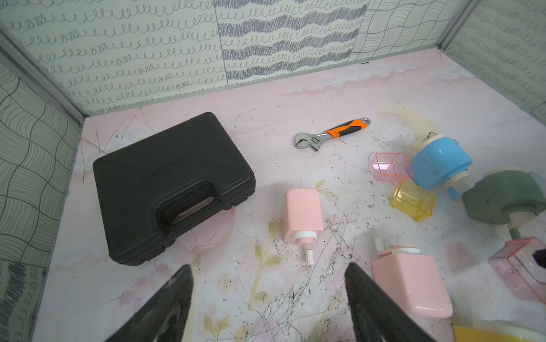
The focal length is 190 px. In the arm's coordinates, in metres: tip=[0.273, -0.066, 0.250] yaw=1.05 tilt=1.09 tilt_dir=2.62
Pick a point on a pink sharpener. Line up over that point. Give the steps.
Pink sharpener: pixel (304, 223)
Spot straight below the gripper: (271, 301)
Error right in the picture ≈ 0.047 m
Error up in the picture ≈ 0.081 m
Picture right, in the arm's axes = (cos(yaw), sin(yaw)) = (cos(1.05), sin(1.05)) = (0.498, 0.867)
Picture up, in the arm's axes = (-sin(yaw), cos(yaw)) = (-0.867, 0.498)
Move = error right × picture right + error up × picture up = 0.047 × (0.498, 0.867) + 0.081 × (-0.867, 0.498) = (-0.047, 0.081) m
Target = tip + move = (0.273, -0.066) + (-0.047, 0.081) = (0.226, 0.015) m
Length of the move = √((-0.047)² + 0.081²) = 0.094 m
Already lined up (within 0.02 m)? 0.094 ≥ 0.02, so no
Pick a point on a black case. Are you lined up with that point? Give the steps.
Black case: pixel (186, 165)
Spot straight below the gripper: (271, 301)
Error right in the picture ≈ -0.145 m
Error up in the picture ≈ 0.181 m
Picture right, in the arm's axes = (cos(yaw), sin(yaw)) = (cos(1.05), sin(1.05)) = (0.498, 0.867)
Picture up, in the arm's axes = (-sin(yaw), cos(yaw)) = (-0.867, 0.498)
Move = error right × picture right + error up × picture up = -0.145 × (0.498, 0.867) + 0.181 × (-0.867, 0.498) = (-0.229, -0.036) m
Target = tip + move = (0.273, -0.066) + (-0.229, -0.036) = (0.044, -0.102) m
Length of the move = √((-0.229)² + (-0.036)²) = 0.232 m
Lined up (within 0.02 m)? 0.232 ≥ 0.02, so no
